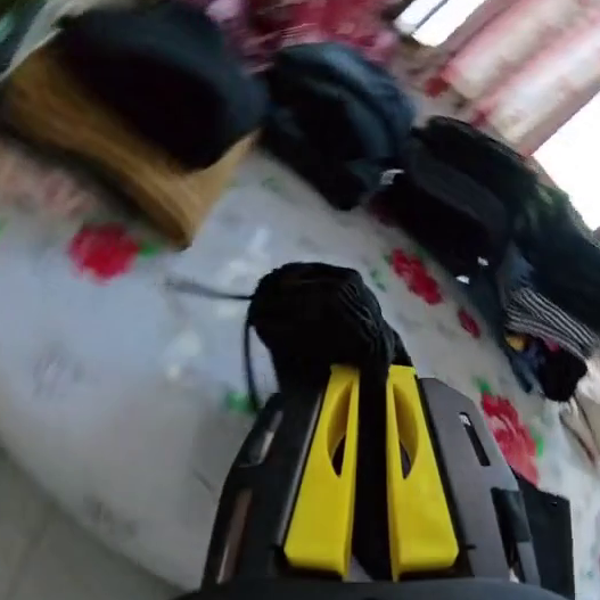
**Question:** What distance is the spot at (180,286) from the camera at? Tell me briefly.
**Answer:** Along the camera's viewing axis, the spot at (180,286) is 36.5cm out.

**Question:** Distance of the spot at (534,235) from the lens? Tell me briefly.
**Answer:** The spot at (534,235) is at a depth of 59.6cm.

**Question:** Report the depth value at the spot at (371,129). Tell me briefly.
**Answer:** The spot at (371,129) sits 59.6cm from the camera.

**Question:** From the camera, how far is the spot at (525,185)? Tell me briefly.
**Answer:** The spot at (525,185) appears at a camera distance of 61.2cm.

